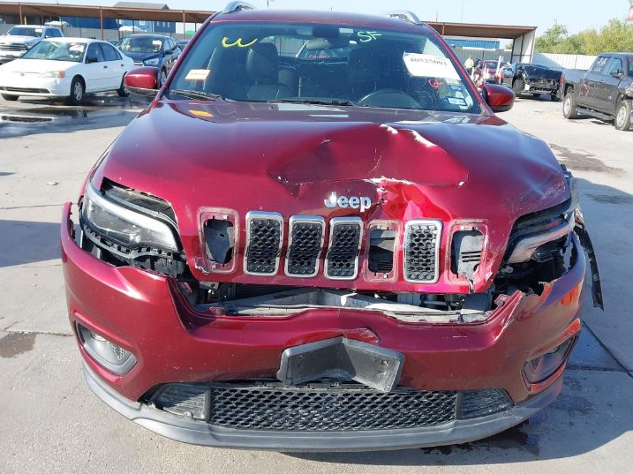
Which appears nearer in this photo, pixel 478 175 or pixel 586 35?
pixel 478 175

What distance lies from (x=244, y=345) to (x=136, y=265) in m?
0.52

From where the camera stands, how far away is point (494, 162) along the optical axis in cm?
231

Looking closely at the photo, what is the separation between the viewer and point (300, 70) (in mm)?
3468

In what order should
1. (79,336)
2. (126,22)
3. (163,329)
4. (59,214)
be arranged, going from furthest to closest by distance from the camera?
(126,22), (59,214), (79,336), (163,329)

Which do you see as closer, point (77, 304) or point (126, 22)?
point (77, 304)

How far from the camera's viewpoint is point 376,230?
209 cm

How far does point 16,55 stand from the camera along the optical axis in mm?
21626

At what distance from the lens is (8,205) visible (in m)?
5.64

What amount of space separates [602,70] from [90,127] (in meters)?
11.7

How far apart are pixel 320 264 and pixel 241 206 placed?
0.34 meters

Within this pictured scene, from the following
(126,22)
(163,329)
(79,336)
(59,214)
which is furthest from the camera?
(126,22)

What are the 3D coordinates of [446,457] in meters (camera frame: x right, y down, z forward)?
(0.54, 0.92, 2.53)

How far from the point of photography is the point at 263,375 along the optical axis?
1965mm

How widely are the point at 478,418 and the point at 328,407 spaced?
56 cm

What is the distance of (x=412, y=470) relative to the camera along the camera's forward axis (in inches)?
96.0

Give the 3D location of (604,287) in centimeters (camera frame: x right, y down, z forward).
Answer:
(209, 37, 437)

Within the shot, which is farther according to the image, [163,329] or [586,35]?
[586,35]

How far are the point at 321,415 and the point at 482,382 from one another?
565mm

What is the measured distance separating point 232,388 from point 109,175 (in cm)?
90

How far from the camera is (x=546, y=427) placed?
2.77 metres

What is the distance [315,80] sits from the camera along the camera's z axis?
342 centimetres

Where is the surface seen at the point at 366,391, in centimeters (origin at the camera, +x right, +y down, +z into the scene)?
(17, 53, 206)
